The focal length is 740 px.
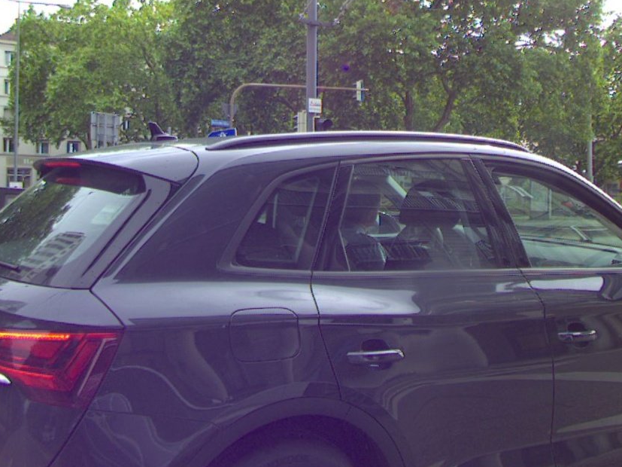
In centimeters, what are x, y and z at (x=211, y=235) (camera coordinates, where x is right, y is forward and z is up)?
(-30, 220, 0)

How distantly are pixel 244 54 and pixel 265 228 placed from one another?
143 feet

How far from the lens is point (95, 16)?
51.5 m

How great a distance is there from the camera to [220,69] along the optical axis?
1703 inches

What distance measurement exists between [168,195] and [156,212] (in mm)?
79

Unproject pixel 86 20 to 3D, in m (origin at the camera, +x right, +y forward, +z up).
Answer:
(-19.17, 60.52, 17.31)

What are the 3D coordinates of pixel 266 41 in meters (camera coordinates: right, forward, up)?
(-2.68, 43.39, 10.99)

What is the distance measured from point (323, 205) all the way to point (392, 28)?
34.1 metres

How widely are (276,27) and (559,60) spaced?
16408 millimetres

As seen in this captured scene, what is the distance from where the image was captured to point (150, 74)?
2114 inches

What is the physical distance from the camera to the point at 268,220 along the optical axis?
7.79 ft

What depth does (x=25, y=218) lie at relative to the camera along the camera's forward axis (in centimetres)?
300

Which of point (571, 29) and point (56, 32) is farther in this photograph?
point (56, 32)

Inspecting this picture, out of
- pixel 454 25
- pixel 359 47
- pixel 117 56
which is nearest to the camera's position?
pixel 359 47

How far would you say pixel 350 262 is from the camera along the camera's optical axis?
3655 mm

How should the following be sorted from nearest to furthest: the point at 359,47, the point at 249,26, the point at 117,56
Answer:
1. the point at 359,47
2. the point at 249,26
3. the point at 117,56

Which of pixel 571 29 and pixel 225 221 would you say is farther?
pixel 571 29

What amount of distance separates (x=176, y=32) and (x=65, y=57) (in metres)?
18.3

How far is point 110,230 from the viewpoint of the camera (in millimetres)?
2065

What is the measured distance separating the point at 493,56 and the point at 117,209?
37210 millimetres

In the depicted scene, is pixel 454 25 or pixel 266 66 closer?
pixel 454 25

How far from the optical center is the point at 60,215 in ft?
10.3

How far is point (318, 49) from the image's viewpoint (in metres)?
37.8
